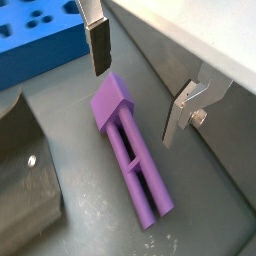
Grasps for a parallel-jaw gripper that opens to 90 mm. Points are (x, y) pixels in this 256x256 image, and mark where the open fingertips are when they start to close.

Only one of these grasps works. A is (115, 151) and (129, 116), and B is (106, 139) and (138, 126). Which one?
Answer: B

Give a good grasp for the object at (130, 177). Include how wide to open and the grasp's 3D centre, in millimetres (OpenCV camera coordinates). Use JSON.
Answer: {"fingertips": [[105, 156], [143, 136]], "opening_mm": 58, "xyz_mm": [0, 19, 216]}

